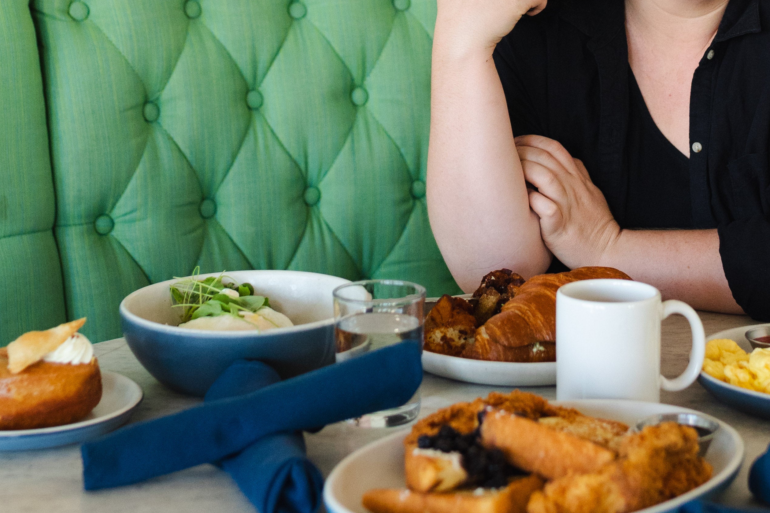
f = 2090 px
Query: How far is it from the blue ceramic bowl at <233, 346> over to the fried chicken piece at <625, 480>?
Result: About 42.3 cm, straight-line.
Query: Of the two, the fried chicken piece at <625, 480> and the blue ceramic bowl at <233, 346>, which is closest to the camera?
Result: The fried chicken piece.
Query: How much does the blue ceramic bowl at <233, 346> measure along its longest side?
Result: I make the blue ceramic bowl at <233, 346> about 16.9 cm.
